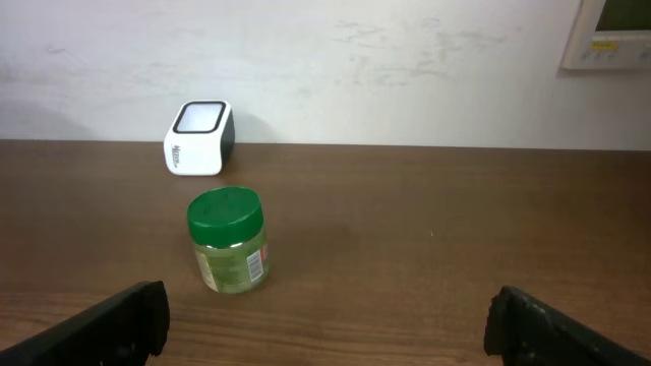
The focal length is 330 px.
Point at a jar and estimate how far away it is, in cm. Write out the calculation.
Location: (225, 211)
Opposite edges: (220, 188), (237, 292)
Apparent span = sqrt((237 - 220)^2 + (292 - 188)^2) = 105 px
Real span ≈ 10.0 cm
Distance = focal length * real span / apparent span = 330 * 10.0 / 105 = 31.4 cm
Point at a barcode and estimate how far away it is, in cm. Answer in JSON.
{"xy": [256, 270], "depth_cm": 31.2}
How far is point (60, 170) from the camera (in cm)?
55.5
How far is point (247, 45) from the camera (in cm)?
55.6
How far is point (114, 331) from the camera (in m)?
0.074
